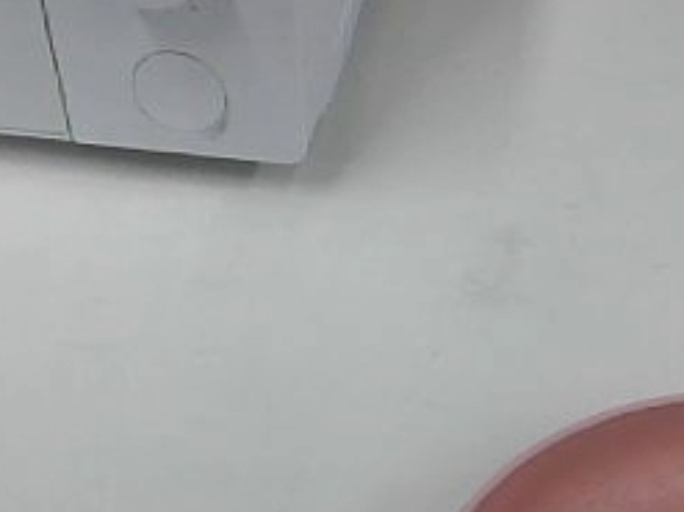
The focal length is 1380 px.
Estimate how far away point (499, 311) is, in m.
0.487
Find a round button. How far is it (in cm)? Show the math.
Location: (178, 89)
Endpoints: (134, 94), (225, 94)
Span in the image = 225 - 134 = 91 px
Real span: about 3.4 cm
Distance from the camera = focal length * real span / span in the image = 1380 * 3.4 / 91 = 51.6 cm
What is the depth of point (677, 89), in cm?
56.6
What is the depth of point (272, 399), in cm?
46.3
